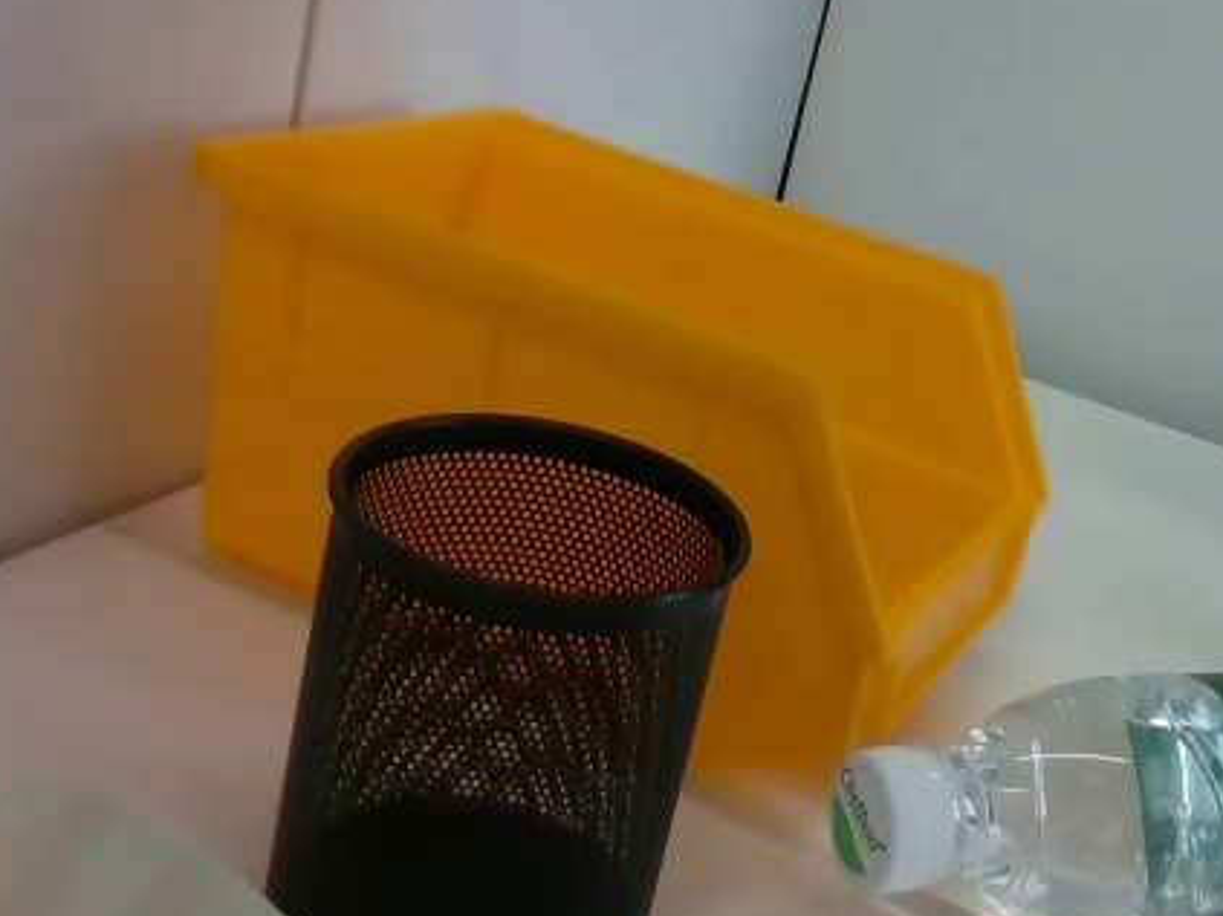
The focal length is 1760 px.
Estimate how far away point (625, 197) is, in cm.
55.9
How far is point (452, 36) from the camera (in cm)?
59.2
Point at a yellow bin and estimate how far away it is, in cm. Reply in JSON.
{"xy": [490, 258], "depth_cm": 43.0}
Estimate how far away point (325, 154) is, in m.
0.50
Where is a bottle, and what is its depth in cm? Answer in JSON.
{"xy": [1152, 798], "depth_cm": 41.3}
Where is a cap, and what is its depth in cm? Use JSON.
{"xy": [894, 793], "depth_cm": 38.9}
